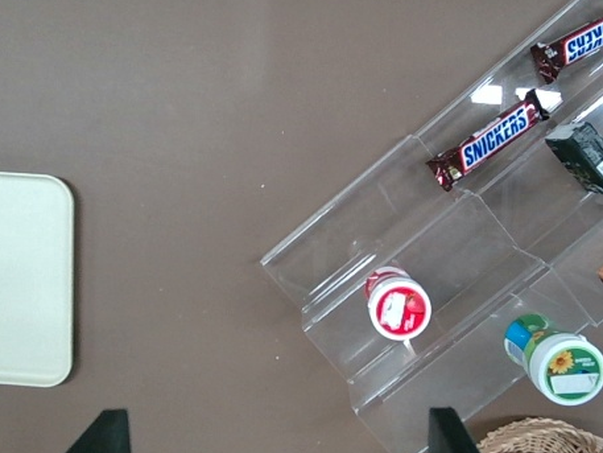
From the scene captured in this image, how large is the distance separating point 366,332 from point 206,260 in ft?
0.67

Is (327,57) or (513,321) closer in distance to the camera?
(513,321)

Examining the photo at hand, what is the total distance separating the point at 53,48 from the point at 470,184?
49.4 cm

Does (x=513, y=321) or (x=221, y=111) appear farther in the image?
(x=221, y=111)

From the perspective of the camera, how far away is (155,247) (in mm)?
624

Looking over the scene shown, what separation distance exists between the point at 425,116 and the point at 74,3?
0.41 meters

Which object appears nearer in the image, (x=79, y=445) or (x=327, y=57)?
(x=79, y=445)

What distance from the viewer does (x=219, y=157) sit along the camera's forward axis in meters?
0.61

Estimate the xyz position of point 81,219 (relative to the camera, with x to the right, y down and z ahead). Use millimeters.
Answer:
(-259, -8, 626)

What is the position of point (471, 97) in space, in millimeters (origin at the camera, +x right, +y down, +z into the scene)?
(189, -144, 579)

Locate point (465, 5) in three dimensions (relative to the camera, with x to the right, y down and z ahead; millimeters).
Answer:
(179, -241, 573)

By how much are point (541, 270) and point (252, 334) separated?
1.077 ft

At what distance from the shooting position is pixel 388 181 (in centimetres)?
59.7

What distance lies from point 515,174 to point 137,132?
16.98 inches

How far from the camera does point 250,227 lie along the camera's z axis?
613 mm

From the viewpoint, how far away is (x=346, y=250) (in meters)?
0.61

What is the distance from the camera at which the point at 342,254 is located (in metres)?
0.61

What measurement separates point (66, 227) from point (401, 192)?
393 millimetres

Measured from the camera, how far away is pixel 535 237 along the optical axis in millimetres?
588

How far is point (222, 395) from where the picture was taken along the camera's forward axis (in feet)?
2.10

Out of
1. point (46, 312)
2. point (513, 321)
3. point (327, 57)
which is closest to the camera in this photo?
point (513, 321)

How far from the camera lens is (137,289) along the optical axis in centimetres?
63.1

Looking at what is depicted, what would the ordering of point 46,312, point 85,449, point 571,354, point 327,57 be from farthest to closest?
1. point 46,312
2. point 327,57
3. point 571,354
4. point 85,449
